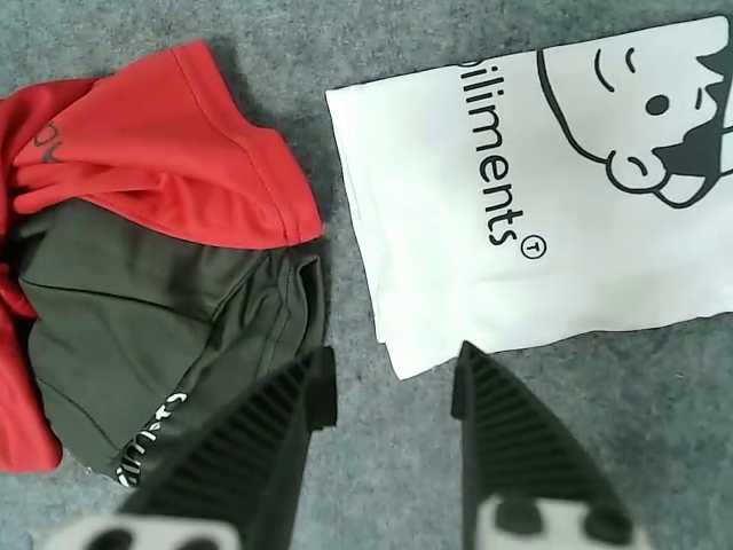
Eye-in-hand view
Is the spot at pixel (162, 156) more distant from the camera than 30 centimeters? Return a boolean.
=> false
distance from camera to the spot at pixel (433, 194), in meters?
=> 0.26 meters, roughly.
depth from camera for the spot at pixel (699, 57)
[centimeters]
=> It's 25 centimeters away.
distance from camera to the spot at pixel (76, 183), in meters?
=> About 0.23 meters from the camera.
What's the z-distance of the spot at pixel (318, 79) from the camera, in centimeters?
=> It's about 27 centimeters away.
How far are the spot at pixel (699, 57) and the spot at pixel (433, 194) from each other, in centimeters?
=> roughly 14 centimeters
